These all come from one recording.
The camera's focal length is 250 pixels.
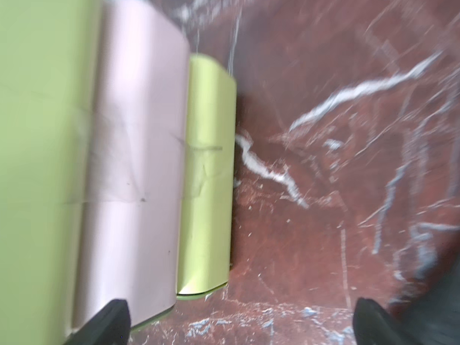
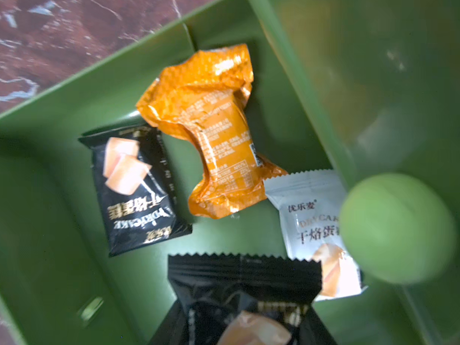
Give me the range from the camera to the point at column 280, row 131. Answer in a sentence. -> The camera is 167 mm from the point at column 280, row 131.
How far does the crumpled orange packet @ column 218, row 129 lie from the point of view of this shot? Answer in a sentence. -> Its depth is about 141 mm.
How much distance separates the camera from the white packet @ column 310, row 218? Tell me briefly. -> Around 145 mm.
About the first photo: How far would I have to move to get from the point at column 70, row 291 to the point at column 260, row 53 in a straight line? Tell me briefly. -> Looks like 262 mm.
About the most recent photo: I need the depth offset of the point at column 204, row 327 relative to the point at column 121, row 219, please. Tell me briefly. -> Estimated -84 mm.
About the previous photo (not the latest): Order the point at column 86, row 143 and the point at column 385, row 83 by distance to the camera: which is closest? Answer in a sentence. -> The point at column 86, row 143 is the nearer one.
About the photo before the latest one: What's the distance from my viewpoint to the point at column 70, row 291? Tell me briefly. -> Maybe 127 mm.
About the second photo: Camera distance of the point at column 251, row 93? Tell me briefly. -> Close to 166 mm.
